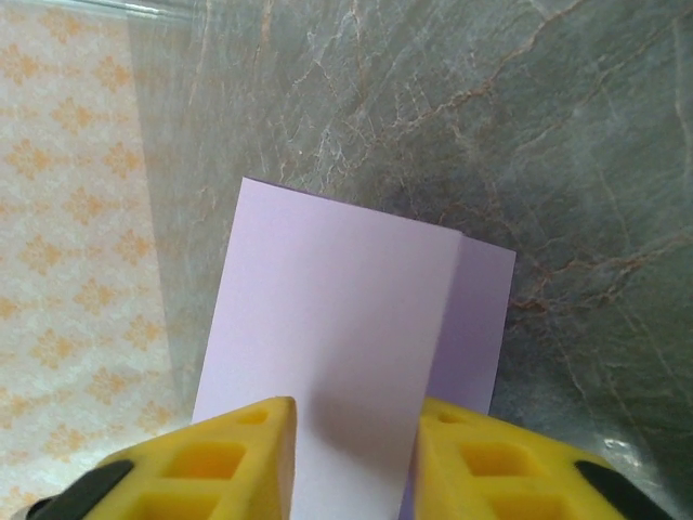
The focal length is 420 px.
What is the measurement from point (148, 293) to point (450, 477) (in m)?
0.727

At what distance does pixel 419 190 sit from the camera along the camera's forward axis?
129mm

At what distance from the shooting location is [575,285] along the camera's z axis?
0.296 ft

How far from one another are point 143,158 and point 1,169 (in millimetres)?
190

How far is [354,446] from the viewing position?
8.8 centimetres

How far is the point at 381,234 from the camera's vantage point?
8.7 centimetres

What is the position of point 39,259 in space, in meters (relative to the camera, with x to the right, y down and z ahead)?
(-0.466, 0.004, 0.627)

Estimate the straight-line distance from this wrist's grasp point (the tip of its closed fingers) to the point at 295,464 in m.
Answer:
0.018

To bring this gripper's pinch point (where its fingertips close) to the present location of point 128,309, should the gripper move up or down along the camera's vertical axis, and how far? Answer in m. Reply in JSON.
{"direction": "down", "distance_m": 0.050}

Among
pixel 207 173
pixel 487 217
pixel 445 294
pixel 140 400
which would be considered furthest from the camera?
pixel 140 400

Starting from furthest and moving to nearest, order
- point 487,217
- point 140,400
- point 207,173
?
point 140,400
point 207,173
point 487,217

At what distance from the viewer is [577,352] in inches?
3.61

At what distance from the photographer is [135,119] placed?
70.3 centimetres

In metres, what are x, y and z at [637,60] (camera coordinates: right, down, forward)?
(0.052, -0.035, 0.076)

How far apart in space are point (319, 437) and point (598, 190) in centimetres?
7.8

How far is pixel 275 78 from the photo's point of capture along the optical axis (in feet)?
0.687

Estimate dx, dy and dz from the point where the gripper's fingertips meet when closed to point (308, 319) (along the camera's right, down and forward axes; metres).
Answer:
(-0.010, -0.020, 0.007)

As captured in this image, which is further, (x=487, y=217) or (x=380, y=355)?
(x=487, y=217)

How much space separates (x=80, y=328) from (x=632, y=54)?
75.5 cm

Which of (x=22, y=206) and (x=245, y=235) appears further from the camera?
(x=22, y=206)

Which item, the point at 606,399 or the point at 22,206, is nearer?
the point at 606,399

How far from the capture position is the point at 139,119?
676mm

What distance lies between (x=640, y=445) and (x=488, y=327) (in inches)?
1.46

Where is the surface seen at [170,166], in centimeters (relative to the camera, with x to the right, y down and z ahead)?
(-20.8, -10.4, 48.6)

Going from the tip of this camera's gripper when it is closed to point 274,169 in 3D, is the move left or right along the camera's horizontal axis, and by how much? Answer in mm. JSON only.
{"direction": "left", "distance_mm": 41}

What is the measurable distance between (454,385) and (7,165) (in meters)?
0.757

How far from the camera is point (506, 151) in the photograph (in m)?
0.101
